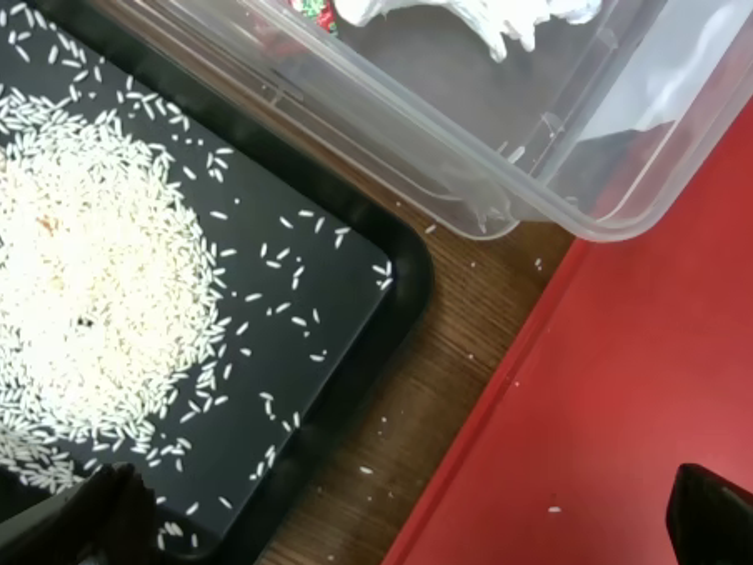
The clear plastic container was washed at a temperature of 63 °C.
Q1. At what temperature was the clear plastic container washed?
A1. 63 °C

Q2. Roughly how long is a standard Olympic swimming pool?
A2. An Olympic swimming pool is 50 metres long.

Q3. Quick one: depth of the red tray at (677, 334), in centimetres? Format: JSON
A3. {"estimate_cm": 27.0}

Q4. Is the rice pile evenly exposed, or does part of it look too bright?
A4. Its middle looks too bright

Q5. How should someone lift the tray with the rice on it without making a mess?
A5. Keep it level and move it slowly so the loose grains don't slide off the edge.

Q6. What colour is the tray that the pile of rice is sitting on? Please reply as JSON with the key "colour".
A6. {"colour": "black"}

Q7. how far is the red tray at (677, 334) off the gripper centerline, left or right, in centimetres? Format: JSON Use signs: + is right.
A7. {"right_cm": 13.4}

